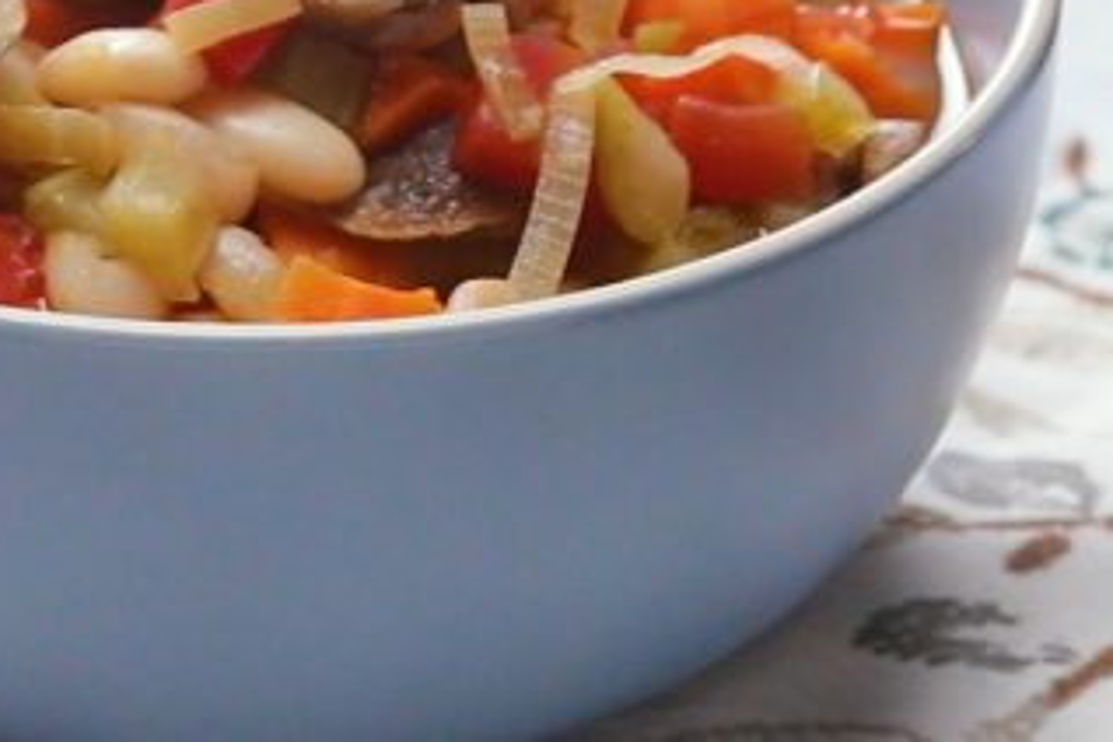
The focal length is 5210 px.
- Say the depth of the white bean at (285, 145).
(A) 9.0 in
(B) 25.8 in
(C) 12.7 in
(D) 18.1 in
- (D)
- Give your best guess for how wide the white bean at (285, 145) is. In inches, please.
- 0.3 in
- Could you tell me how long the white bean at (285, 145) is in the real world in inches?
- 0.6 in
